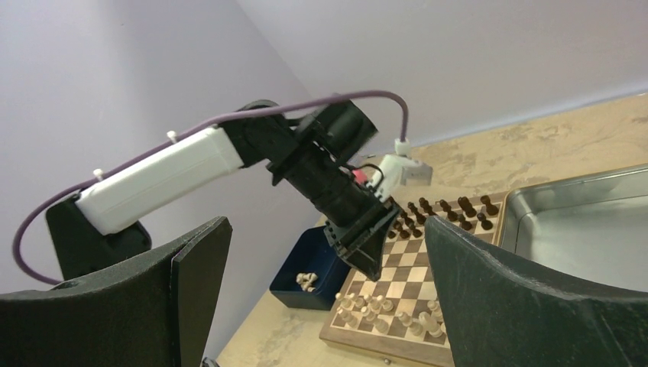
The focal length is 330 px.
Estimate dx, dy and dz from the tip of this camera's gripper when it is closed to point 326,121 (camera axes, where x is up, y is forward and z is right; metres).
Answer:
(0.089, 0.211, -0.002)

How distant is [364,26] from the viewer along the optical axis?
2.503 feet

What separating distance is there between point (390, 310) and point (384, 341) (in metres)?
0.048

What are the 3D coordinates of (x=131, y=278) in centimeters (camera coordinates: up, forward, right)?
(-2.2, 7.9, -4.8)

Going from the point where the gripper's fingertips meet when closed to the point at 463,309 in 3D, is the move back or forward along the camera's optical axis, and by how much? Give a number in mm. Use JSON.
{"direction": "back", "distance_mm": 42}

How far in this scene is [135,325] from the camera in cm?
7.7

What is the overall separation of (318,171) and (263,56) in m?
0.710

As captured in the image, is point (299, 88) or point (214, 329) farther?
point (299, 88)

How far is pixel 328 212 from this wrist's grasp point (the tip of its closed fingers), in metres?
0.256

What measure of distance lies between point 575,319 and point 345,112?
328 mm

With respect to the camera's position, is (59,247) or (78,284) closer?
(78,284)

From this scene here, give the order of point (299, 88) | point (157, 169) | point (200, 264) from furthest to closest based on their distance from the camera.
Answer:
point (299, 88) > point (157, 169) > point (200, 264)

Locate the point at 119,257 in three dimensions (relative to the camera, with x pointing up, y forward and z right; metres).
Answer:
(-0.075, 0.363, -0.232)

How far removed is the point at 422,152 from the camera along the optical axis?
2.809ft

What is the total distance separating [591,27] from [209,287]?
2.258ft

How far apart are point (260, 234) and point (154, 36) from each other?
1.830 feet

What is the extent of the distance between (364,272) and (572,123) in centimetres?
45.9

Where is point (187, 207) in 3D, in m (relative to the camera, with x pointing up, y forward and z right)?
(-0.045, 0.801, -0.345)

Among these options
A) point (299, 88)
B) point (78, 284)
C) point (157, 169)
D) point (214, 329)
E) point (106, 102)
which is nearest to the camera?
point (78, 284)

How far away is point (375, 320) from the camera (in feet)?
1.601

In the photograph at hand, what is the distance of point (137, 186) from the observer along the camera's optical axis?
34.8cm

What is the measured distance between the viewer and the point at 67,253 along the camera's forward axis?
1.136ft

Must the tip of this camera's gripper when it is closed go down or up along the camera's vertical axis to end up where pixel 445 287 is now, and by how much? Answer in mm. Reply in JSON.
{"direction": "down", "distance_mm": 22}

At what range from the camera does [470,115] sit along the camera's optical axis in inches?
30.30

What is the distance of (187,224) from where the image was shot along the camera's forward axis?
797 mm

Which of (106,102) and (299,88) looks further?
(299,88)

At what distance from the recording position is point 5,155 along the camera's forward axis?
0.627 meters
